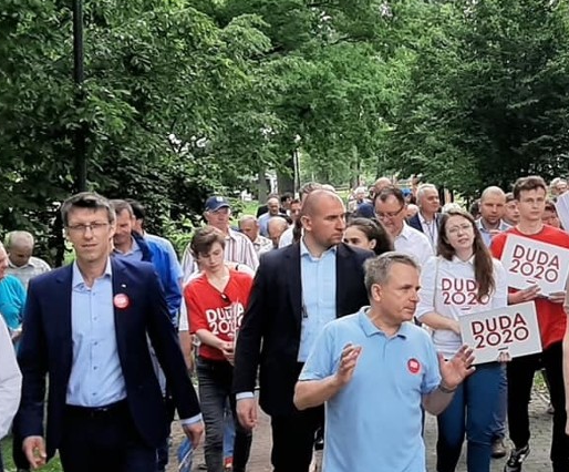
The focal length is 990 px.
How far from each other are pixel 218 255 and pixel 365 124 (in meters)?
19.7

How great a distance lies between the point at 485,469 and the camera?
6310 mm

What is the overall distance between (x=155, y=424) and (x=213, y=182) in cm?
1150

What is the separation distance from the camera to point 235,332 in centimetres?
712

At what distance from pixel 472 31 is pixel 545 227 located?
1586 centimetres

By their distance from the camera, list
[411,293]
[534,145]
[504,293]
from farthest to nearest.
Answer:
[534,145] > [504,293] > [411,293]

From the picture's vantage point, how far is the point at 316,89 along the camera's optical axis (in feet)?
80.5

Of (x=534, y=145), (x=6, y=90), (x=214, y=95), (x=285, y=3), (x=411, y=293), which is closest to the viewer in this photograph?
(x=411, y=293)

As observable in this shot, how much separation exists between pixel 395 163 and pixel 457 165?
8104 mm

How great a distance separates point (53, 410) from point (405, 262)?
176 cm

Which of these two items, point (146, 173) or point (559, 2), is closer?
point (146, 173)

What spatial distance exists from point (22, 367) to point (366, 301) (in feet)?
6.08

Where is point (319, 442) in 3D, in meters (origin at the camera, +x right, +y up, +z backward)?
(0.30, -1.75, -8.40)

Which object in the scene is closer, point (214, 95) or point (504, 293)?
point (504, 293)

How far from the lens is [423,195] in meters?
10.7

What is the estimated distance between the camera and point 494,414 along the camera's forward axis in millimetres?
6266

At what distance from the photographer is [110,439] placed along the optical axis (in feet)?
15.1

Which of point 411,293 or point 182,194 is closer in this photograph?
point 411,293

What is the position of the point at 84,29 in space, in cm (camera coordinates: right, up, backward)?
(-241, 249, -1201)

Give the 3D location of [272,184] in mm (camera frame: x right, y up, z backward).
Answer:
(-558, 2490, -47925)

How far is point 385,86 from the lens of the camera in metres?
25.7

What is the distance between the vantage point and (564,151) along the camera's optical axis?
21241mm

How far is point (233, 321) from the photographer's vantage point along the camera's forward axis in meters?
7.13
